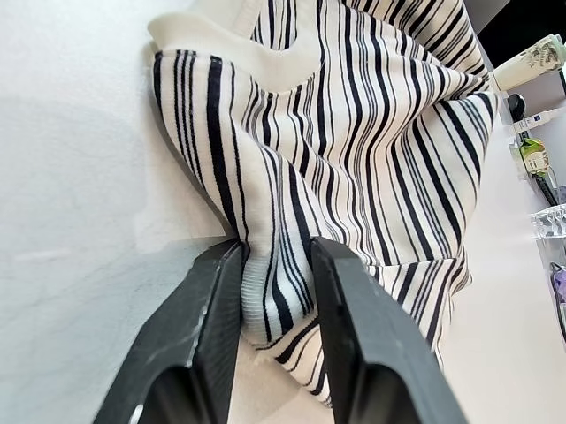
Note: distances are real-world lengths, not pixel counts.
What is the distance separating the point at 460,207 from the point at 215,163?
16.2 centimetres

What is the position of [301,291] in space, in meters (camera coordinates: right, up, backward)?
(0.007, -0.023, -0.094)

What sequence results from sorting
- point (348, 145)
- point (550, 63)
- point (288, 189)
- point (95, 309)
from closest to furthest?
point (95, 309) < point (288, 189) < point (348, 145) < point (550, 63)

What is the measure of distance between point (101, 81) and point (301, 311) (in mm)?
98

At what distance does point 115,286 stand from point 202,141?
5.1 cm

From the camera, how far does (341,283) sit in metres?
0.067

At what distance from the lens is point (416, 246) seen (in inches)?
6.39

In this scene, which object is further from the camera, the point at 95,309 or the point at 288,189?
the point at 288,189

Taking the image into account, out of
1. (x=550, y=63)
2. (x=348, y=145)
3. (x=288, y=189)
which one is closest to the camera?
(x=288, y=189)

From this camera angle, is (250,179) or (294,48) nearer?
(250,179)

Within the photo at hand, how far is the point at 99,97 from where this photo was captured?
83 mm

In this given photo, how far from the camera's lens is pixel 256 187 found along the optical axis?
90 millimetres

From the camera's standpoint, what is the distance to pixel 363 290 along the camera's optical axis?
0.066m

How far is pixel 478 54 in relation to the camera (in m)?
0.203

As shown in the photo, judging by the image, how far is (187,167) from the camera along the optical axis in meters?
0.093

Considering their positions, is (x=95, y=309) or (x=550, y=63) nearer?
(x=95, y=309)

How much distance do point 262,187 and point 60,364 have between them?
7.2cm

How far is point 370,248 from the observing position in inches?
5.76

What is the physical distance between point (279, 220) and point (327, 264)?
0.029 meters

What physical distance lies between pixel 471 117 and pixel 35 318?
0.779 feet

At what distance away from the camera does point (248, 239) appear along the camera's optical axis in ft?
0.306

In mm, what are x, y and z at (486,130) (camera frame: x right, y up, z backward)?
(136, 64, -178)

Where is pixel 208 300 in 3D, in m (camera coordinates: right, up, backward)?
(-0.018, -0.018, -0.064)
